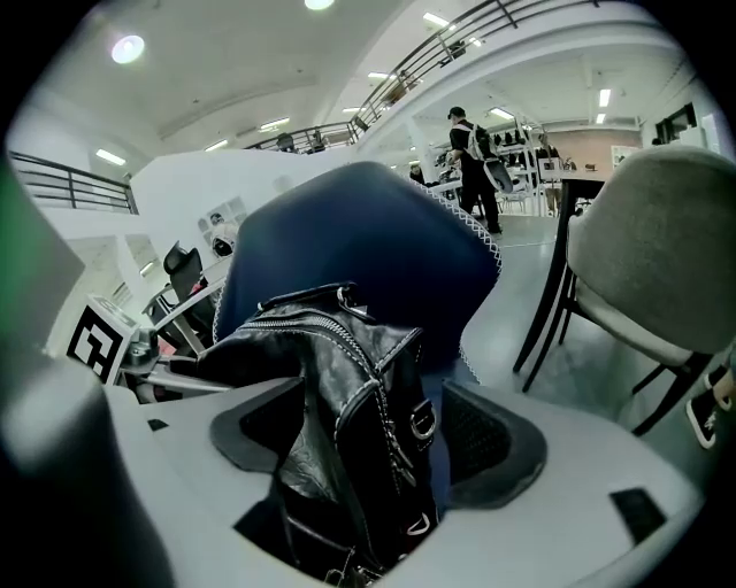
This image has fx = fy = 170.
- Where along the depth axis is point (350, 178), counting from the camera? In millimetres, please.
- Its depth is about 223 millimetres.
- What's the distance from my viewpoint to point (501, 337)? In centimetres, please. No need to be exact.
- 79 centimetres from the camera.
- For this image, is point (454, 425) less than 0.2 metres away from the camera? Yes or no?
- Yes
